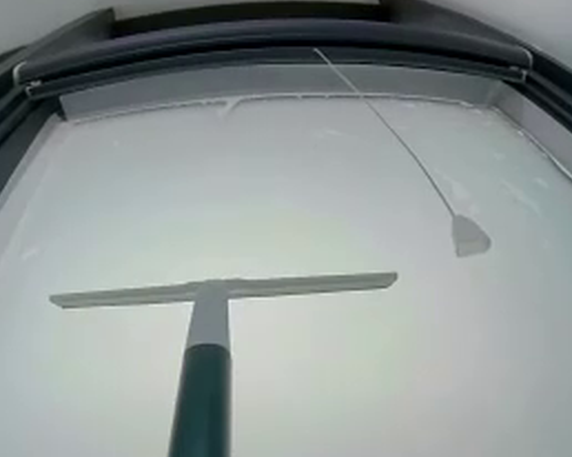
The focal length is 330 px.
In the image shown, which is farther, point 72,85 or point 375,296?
point 72,85

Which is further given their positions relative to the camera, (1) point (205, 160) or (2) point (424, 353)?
(1) point (205, 160)

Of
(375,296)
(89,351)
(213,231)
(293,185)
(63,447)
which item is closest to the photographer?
(63,447)

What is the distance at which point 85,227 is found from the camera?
0.915ft

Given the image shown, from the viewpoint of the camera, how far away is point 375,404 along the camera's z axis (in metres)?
0.177

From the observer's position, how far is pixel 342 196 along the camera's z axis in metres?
0.328

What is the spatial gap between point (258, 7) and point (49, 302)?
1.052 metres

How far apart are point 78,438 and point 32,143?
1.351 feet

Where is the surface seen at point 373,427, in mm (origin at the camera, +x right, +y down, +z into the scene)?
(54, 107, 167)

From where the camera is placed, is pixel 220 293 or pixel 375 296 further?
pixel 375 296

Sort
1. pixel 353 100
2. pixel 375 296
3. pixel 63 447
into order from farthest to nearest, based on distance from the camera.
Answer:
pixel 353 100, pixel 375 296, pixel 63 447

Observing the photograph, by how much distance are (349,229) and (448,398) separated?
154mm

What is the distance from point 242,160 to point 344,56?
0.724 feet

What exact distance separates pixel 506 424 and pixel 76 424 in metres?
0.265

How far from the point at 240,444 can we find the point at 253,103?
0.456 m

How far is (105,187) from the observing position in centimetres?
32.9

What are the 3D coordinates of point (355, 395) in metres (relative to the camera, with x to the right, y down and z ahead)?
(0.044, 0.095, 0.181)

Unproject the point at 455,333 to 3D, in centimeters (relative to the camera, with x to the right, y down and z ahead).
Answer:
(12.0, 6.7, 22.1)

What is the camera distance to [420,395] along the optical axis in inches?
7.23

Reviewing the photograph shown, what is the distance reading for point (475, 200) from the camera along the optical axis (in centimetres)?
34.6

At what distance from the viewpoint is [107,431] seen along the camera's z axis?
0.146m

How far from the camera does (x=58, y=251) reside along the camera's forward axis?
25.4cm

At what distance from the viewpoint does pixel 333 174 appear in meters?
0.358
